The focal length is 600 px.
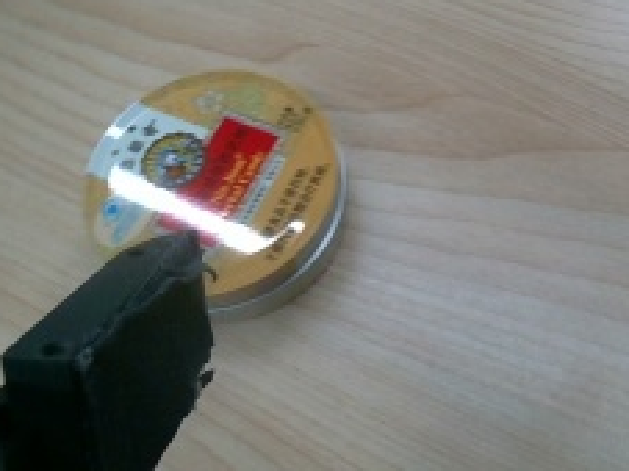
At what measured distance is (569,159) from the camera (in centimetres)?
17.5

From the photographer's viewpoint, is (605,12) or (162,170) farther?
(605,12)

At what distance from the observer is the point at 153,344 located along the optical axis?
0.264ft

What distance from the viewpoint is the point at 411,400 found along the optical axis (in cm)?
15.6

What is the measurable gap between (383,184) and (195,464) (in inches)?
3.66

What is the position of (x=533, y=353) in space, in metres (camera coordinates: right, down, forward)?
(0.059, 0.032, 0.155)

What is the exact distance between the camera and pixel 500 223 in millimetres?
171

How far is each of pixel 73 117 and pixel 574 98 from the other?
165mm

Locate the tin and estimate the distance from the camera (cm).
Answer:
(220,187), 16.4 cm

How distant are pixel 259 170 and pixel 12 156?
0.095 meters

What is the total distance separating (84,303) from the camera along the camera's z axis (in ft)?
0.255

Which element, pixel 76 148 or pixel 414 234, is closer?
pixel 414 234

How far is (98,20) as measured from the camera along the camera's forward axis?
228 millimetres

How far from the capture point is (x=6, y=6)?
23.7cm

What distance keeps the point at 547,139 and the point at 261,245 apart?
0.094 meters

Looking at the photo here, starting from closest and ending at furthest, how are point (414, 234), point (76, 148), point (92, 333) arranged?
point (92, 333), point (414, 234), point (76, 148)

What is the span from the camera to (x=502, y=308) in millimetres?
161

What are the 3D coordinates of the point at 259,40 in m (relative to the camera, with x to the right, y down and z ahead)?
(-0.018, -0.068, 0.212)
